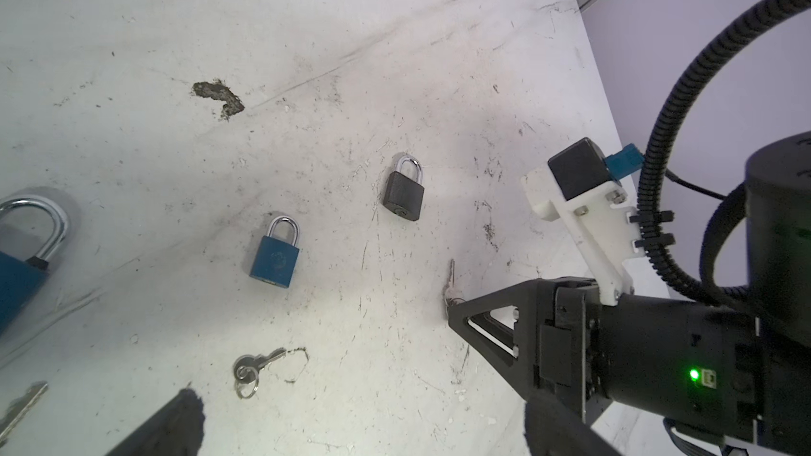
left or right for the dark scuff located at [216, 97]
Answer:
left
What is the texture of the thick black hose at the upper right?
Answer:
Ridged, corrugated rings
Looking at this wrist-camera photo, should the end effector go up or down to be pointed right at the dark scuff located at [216, 97]?
Answer:
up
Does the small blue padlock located at [275, 256] appear on the left or right relative to the tool tip?
Answer:
left
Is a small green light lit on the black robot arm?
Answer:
Yes, a small green light is glowing on the arm.
Moving forward 40 centimetres along where it's aimed, does the hand stay short of the dark scuff located at [216, 97]?
Answer:
no
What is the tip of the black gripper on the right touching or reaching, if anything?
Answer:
The tip of the gripper is at a small metal key lying on the table.
